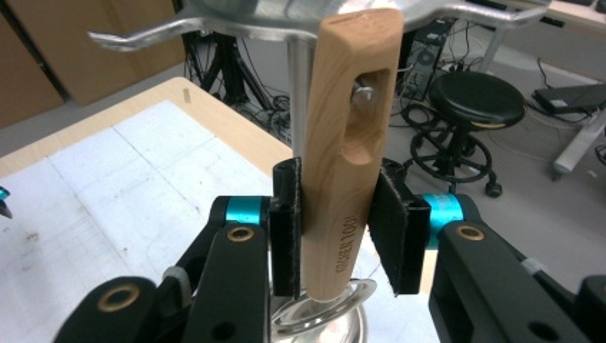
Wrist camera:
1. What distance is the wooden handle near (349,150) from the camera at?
3.3 inches
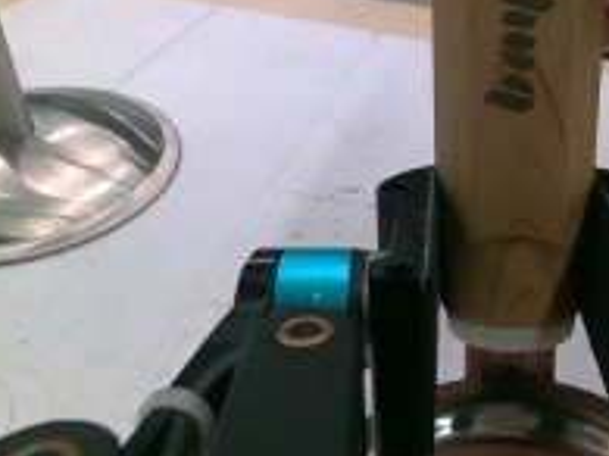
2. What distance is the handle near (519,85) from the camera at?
3.0 inches
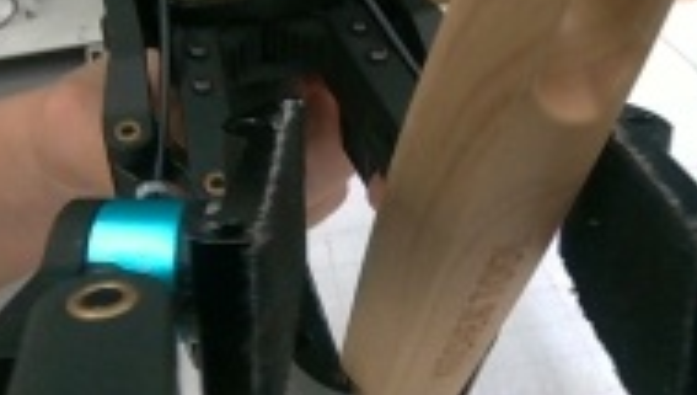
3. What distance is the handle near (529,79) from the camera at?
3.0 inches
